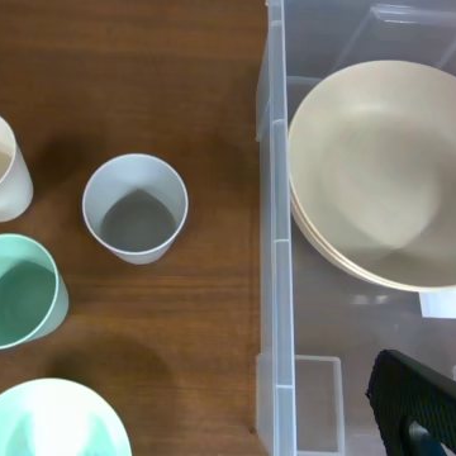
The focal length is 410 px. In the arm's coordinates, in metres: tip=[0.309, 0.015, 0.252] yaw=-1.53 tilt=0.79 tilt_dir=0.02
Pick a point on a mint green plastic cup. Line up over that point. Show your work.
Mint green plastic cup: at (6, 291)
Spot straight below the gripper: (168, 370)
Error right in the picture ≈ -0.139 m
Error up in the picture ≈ 0.061 m
Picture right, in the arm's axes = (cos(yaw), sin(yaw)) = (cos(-1.53), sin(-1.53)) = (0.041, -0.999)
Picture up, in the arm's axes = (-sin(yaw), cos(yaw)) = (0.999, 0.041)
Move = error right × picture right + error up × picture up = -0.139 × (0.041, -0.999) + 0.061 × (0.999, 0.041) = (0.055, 0.141) m
New position = tip + move = (0.309, 0.015) + (0.055, 0.141) = (0.364, 0.156) m
Length of the move = √(0.055² + 0.141²) = 0.151 m
Already lined up (within 0.02 m)? 0.151 ≥ 0.02, so no
